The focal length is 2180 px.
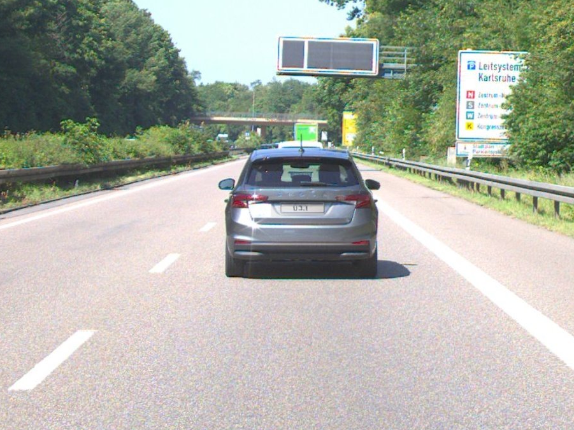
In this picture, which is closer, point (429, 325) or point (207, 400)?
point (207, 400)

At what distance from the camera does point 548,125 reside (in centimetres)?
6191

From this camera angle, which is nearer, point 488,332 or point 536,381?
point 536,381

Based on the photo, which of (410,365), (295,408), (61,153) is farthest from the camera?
(61,153)

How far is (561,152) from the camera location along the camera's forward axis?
201 feet

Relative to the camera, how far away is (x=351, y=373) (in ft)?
48.0

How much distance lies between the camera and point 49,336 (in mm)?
17167

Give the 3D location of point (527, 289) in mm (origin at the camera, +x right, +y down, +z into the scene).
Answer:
(2571, 792, 23335)

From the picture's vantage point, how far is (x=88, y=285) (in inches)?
923

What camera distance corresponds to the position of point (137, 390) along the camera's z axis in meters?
13.5

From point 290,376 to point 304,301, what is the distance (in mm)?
6801

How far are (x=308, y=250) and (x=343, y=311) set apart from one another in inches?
116

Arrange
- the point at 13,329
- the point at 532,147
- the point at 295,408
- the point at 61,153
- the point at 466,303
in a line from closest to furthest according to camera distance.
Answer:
1. the point at 295,408
2. the point at 13,329
3. the point at 466,303
4. the point at 61,153
5. the point at 532,147

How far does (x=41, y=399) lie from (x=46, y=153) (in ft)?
149

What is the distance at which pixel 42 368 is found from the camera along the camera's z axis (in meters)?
14.8

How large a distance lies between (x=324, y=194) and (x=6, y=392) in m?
9.69

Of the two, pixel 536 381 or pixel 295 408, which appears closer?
pixel 295 408

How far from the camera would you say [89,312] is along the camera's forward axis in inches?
766

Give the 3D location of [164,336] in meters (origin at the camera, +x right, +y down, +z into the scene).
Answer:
(-0.96, 0.95, 17.25)

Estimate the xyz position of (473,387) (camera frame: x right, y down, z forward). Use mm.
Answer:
(1193, 1096, 13935)

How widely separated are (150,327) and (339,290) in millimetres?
5015

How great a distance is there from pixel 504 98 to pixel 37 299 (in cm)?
5298

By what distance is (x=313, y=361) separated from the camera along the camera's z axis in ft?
50.3
